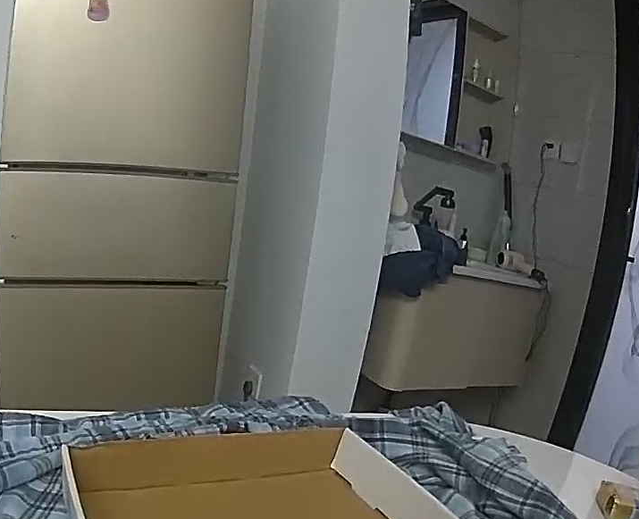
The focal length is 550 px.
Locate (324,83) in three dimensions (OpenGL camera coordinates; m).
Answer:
(0.035, 0.476, -1.443)

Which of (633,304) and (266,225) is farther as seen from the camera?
(633,304)

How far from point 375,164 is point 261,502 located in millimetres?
1232

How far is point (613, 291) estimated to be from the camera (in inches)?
76.03

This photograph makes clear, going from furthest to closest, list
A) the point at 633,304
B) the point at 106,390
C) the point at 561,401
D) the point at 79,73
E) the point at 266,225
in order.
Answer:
the point at 561,401 > the point at 633,304 > the point at 266,225 > the point at 106,390 > the point at 79,73

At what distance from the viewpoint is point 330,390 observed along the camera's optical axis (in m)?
1.582

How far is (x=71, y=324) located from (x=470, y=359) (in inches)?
51.34

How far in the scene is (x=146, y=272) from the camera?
1.159 metres

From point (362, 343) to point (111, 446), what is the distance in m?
1.290

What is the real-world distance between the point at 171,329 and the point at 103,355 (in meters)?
0.166

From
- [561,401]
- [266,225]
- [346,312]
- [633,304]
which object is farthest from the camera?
[561,401]

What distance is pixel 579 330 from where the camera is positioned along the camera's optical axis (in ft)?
6.683

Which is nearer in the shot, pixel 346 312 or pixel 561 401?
pixel 346 312

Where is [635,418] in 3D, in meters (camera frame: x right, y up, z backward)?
(1.240, -0.497, -1.784)

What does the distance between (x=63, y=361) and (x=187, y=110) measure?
617 millimetres

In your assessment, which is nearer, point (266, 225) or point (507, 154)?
point (266, 225)

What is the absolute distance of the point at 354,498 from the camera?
1.354 ft

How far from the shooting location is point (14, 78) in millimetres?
949

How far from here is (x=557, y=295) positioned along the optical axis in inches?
83.98

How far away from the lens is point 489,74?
87.91 inches

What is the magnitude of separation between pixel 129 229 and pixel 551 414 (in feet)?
5.964

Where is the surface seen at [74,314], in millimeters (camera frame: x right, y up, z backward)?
(-521, -109, -1090)

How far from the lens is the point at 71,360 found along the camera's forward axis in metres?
1.100
